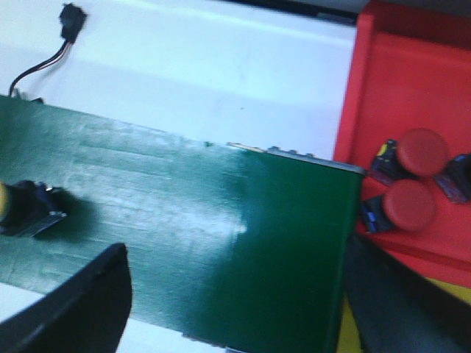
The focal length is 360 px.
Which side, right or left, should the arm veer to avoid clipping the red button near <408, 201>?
Left
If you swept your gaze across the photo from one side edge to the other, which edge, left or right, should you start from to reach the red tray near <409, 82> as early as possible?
Right
